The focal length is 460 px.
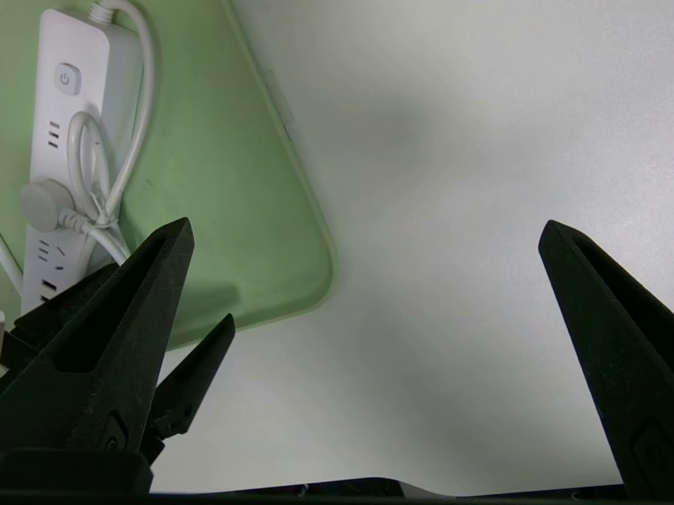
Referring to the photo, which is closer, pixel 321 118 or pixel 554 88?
pixel 554 88

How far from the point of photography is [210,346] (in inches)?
10.13

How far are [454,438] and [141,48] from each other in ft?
1.013

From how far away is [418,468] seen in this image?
31.3 centimetres

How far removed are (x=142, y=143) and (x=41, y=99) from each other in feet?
0.197

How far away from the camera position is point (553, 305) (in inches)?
9.94

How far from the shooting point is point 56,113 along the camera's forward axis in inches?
10.39

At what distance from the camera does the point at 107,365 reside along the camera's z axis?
2.79 inches

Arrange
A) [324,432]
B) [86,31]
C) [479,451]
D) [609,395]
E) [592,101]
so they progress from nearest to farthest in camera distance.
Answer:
1. [609,395]
2. [592,101]
3. [86,31]
4. [479,451]
5. [324,432]

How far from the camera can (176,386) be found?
0.235m

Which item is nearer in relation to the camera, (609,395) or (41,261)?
(609,395)

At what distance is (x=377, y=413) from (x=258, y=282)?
120 mm

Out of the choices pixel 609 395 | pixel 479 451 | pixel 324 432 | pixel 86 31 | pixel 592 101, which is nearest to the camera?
pixel 609 395

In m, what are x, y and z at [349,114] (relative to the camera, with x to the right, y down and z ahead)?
(0.007, -0.076, 0.251)

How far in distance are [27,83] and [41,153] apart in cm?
6.4

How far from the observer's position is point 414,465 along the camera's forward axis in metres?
0.313

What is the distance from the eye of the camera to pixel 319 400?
1.045 feet

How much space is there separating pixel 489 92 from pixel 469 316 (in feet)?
0.406

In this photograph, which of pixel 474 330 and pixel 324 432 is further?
pixel 324 432

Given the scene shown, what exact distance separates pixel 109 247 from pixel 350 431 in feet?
0.664

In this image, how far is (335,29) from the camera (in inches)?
9.43

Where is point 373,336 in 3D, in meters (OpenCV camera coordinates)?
(0.023, 0.053, 0.290)

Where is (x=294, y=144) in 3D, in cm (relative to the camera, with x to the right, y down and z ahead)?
(-2.5, -6.3, 26.5)
